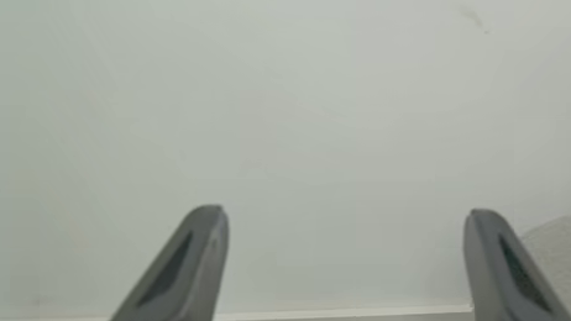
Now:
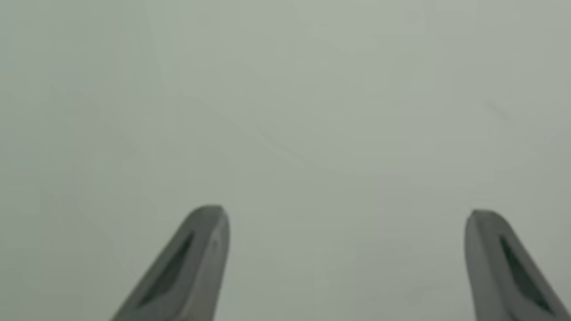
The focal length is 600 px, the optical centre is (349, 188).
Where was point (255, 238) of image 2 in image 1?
[224, 181]
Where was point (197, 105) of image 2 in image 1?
[145, 39]
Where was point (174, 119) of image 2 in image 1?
[122, 57]
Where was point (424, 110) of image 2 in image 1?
[394, 22]
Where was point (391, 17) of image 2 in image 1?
out of view
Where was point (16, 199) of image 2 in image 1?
out of view
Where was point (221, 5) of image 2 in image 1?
out of view
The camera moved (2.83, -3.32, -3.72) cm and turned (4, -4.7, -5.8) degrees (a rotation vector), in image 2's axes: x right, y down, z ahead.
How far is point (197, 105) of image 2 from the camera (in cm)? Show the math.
Same point in image 1: (145, 39)
Lens distortion: small
Without the rotation = (145, 39) rotated by (-4, 4.7, 5.8) degrees = (214, 69)
Shift in y = 69 - 105 = -36 px
Pixels from centre = 69 - 188 = -119 px
Depth = (focal length * move down - pixels from centre * move ahead) / shift = (600 * (-3.32) - (-119) * (-3.72)) / (-36) = (-1992 - 442.68) / (-36) = -2434.68 / (-36) = 67.6 cm
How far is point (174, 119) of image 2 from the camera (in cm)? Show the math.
Same point in image 1: (122, 57)
Lens distortion: small
Without the rotation = (122, 57) rotated by (-4, 4.7, 5.8) degrees = (191, 84)
Shift in y = 84 - 119 = -35 px
Pixels from centre = 84 - 188 = -104 px
Depth = (focal length * move down - pixels from centre * move ahead) / shift = (600 * (-3.32) - (-104) * (-3.72)) / (-35) = (-1992 - 386.88) / (-35) = -2378.88 / (-35) = 68.0 cm
